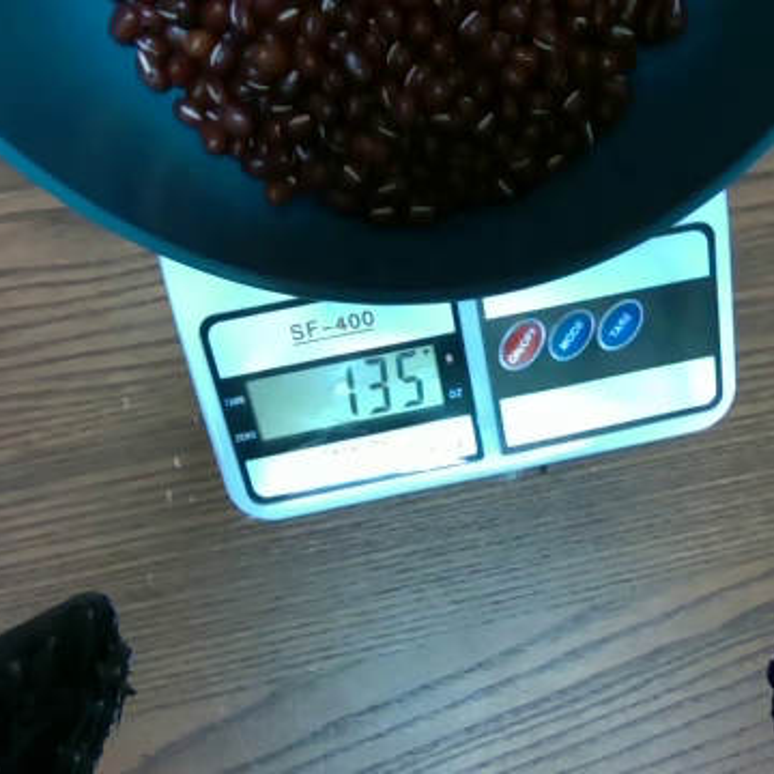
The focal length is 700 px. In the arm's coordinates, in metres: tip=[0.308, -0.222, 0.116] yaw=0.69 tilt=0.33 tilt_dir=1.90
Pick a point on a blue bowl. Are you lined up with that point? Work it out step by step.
Blue bowl: at (22, 63)
Going straight down, the gripper lands at: (420, 449)
Offset right in the image ≈ -0.070 m
Offset up in the image ≈ 0.084 m
Image right, in the arm's axes = (cos(yaw), sin(yaw)) = (cos(0.69), sin(0.69)) = (0.771, 0.637)
Image up, in the arm's axes = (-sin(yaw), cos(yaw)) = (-0.637, 0.771)
Move = offset right × image right + offset up × image up = -0.070 × (0.771, 0.637) + 0.084 × (-0.637, 0.771) = (-0.107, 0.020) m
New position = tip + move = (0.308, -0.222) + (-0.107, 0.020) = (0.201, -0.202) m
Length of the move = √((-0.107)² + 0.020²) = 0.109 m
Lined up (within 0.02 m)? 0.109 ≥ 0.02, so no
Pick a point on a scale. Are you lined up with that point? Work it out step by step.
Scale: at (370, 400)
Going straight down, the gripper lands at: (420, 449)
Offset right in the image ≈ -0.014 m
Offset up in the image ≈ 0.014 m
Image right, in the arm's axes = (cos(yaw), sin(yaw)) = (cos(0.69), sin(0.69)) = (0.771, 0.637)
Image up, in the arm's axes = (-sin(yaw), cos(yaw)) = (-0.637, 0.771)
Move = offset right × image right + offset up × image up = -0.014 × (0.771, 0.637) + 0.014 × (-0.637, 0.771) = (-0.020, 0.002) m
New position = tip + move = (0.308, -0.222) + (-0.020, 0.002) = (0.288, -0.220) m
Length of the move = √((-0.020)² + 0.002²) = 0.02010 m
Lined up (within 0.02 m)? 0.02010 ≥ 0.02, so no
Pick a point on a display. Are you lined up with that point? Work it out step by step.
Display: at (314, 398)
Going straight down, the gripper lands at: (420, 449)
Offset right in the image ≈ -0.029 m
Offset up in the image ≈ 0.015 m
Image right, in the arm's axes = (cos(yaw), sin(yaw)) = (cos(0.69), sin(0.69)) = (0.771, 0.637)
Image up, in the arm's axes = (-sin(yaw), cos(yaw)) = (-0.637, 0.771)
Move = offset right × image right + offset up × image up = -0.029 × (0.771, 0.637) + 0.015 × (-0.637, 0.771) = (-0.032, -0.007) m
New position = tip + move = (0.308, -0.222) + (-0.032, -0.007) = (0.276, -0.229) m
Length of the move = √((-0.032)² + (-0.007)²) = 0.033 m
Lined up (within 0.02 m)? 0.033 ≥ 0.02, so no
